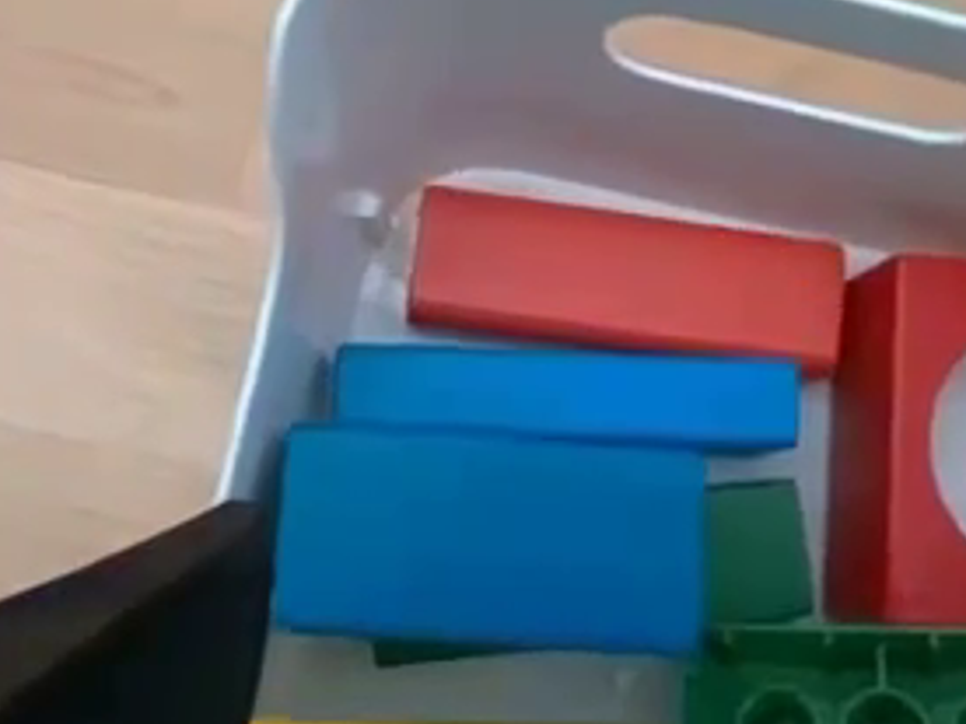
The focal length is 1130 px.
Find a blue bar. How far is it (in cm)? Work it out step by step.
Location: (596, 396)
Opposite edges: (333, 386), (794, 408)
Size in pixels = √((794 − 333)² + (408 − 386)²) = 462 px
Physical size ≈ 7.5 cm
Depth = focal length × physical size / size in pixels = 1130 × 7.5 / 462 = 18.3 cm
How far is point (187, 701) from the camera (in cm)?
8.6
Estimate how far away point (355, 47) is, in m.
0.152
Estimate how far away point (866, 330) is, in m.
0.194
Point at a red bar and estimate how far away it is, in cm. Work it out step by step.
Location: (537, 271)
Opposite edges: (414, 253), (837, 306)
Size in pixels = √((837 − 414)² + (306 − 253)²) = 426 px
Physical size ≈ 7.4 cm
Depth = focal length × physical size / size in pixels = 1130 × 7.4 / 426 = 19.6 cm
